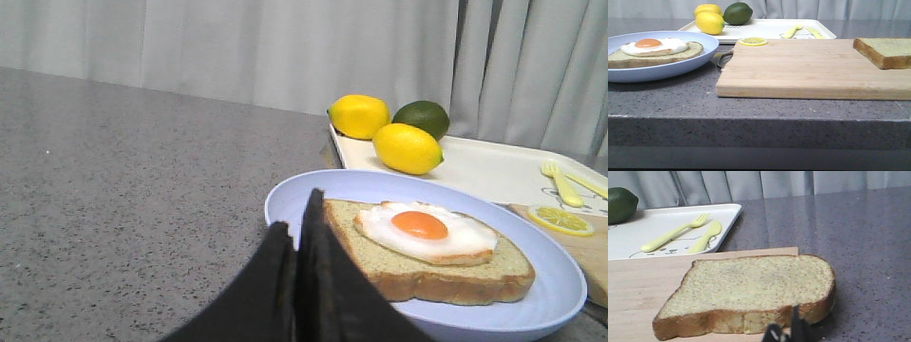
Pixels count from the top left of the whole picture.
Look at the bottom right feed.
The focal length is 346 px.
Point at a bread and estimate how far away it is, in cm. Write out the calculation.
Position in the image: (748, 290)
Opposite edges: (667, 301), (835, 289)
Size in pixels = √((835 − 667)² + (301 − 289)²) = 168 px
True size ≈ 14.0 cm
Depth = focal length × true size / size in pixels = 346 × 14.0 / 168 = 28.8 cm
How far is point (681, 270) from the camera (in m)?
0.390
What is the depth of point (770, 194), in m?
0.768
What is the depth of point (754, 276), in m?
0.319
